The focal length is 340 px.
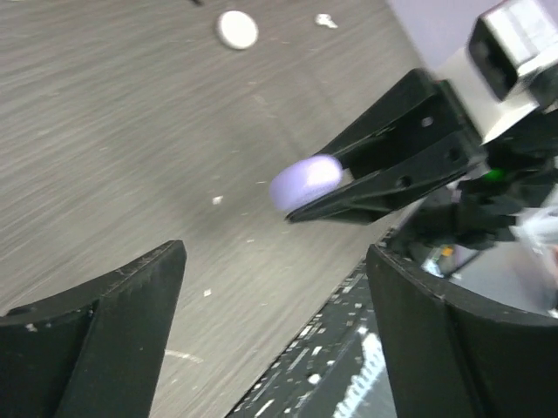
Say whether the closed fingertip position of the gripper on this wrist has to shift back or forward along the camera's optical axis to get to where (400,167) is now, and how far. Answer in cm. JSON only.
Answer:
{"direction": "forward", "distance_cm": 7.1}

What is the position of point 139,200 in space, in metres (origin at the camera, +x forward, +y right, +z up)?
(0.360, -0.147, 0.010)

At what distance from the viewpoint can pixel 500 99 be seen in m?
0.197

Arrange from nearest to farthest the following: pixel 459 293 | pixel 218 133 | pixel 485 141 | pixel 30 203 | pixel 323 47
pixel 459 293, pixel 485 141, pixel 30 203, pixel 218 133, pixel 323 47

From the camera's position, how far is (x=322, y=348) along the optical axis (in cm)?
43.2

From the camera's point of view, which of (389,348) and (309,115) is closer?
(389,348)

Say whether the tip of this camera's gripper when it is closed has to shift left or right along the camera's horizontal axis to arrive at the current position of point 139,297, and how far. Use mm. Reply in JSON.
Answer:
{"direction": "left", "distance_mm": 40}

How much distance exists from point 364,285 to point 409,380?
395mm

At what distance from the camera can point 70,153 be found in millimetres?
335

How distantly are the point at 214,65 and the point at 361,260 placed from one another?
1.086 feet

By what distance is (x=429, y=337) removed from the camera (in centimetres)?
8.8

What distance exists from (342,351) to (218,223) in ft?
0.765

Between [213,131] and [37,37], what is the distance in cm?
19.6

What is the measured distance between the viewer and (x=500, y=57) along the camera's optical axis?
0.590 ft

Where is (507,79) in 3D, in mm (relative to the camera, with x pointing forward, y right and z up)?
(182, 123, 71)

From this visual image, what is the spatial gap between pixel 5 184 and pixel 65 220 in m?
0.058

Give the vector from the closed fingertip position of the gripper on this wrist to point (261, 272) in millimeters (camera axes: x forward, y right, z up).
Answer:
(263, -19, -57)

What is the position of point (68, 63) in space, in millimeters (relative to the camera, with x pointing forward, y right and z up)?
(349, -218, 153)

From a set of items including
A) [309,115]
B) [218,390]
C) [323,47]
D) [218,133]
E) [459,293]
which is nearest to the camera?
[459,293]

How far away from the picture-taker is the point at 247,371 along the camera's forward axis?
38.2 centimetres

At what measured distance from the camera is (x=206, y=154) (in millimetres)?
405

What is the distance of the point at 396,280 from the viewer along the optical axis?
113 mm

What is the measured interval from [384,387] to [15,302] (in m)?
0.446

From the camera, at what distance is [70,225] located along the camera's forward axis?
324 millimetres

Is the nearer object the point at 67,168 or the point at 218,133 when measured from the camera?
the point at 67,168

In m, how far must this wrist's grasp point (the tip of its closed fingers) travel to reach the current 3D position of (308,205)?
0.085

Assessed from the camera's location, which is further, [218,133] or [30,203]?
[218,133]
